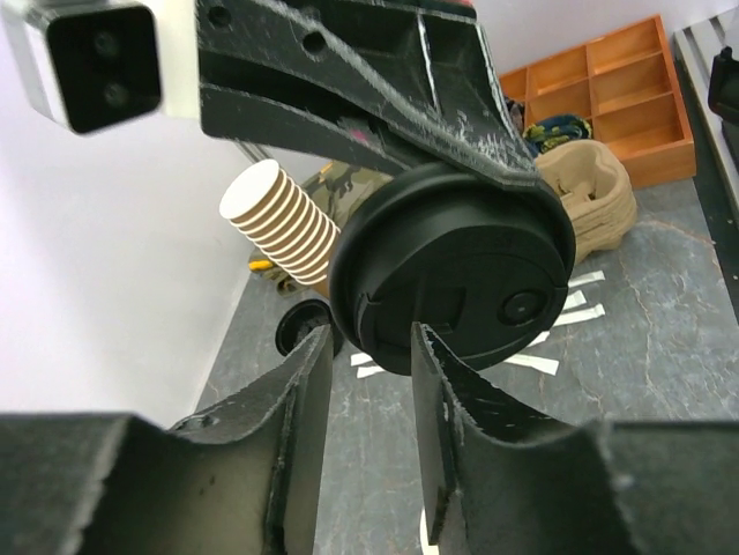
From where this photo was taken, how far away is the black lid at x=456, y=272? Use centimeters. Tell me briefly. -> The black lid at x=456, y=272 sits about 14.0 cm away.
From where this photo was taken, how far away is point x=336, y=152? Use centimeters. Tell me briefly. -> Point x=336, y=152 sits about 16.2 cm away.
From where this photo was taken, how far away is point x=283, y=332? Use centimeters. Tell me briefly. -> Point x=283, y=332 sits about 62.2 cm away.
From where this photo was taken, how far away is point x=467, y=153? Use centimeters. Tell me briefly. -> Point x=467, y=153 sits about 13.3 cm away.
